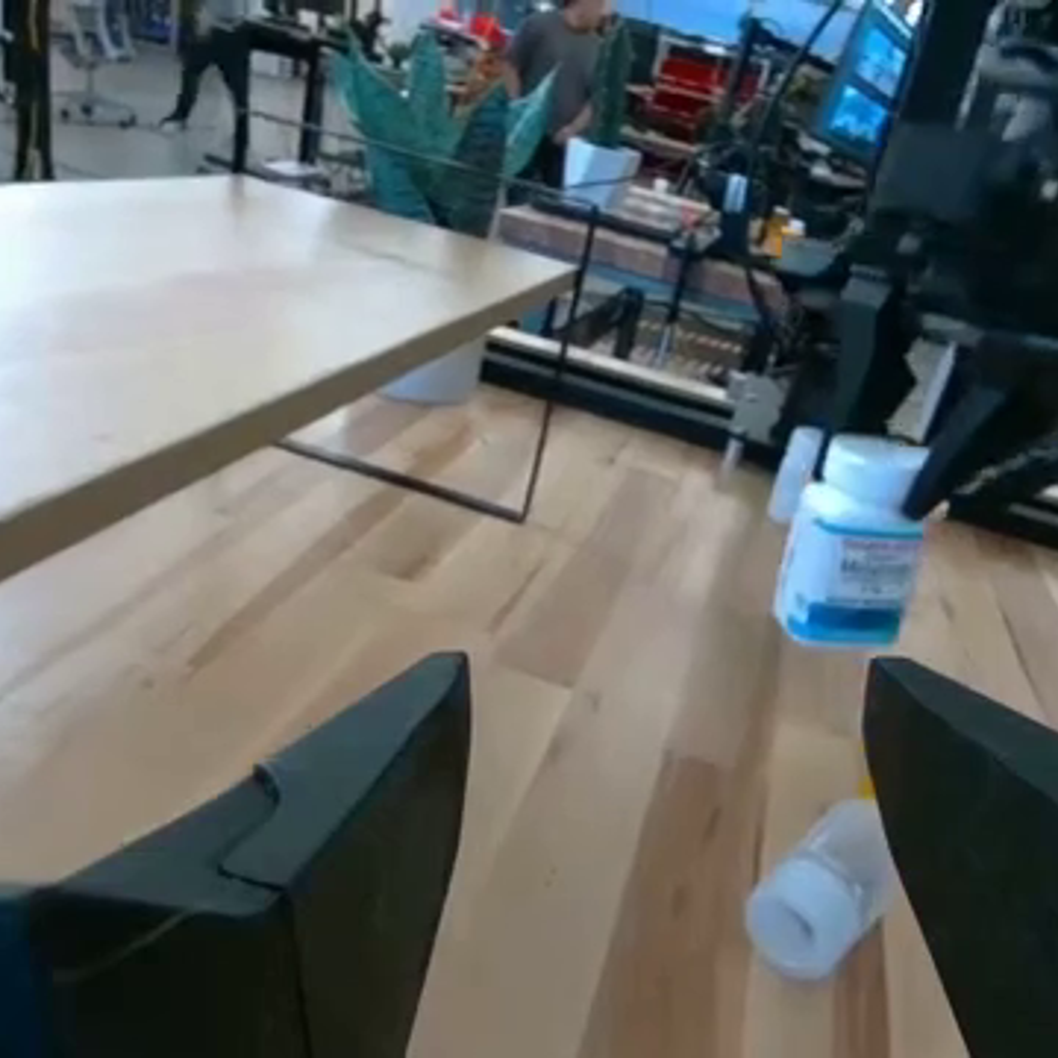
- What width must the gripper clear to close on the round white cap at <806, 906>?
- It measures about 35 millimetres.
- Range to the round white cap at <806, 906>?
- The depth is 289 millimetres.
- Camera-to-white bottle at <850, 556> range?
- Roughly 369 millimetres.
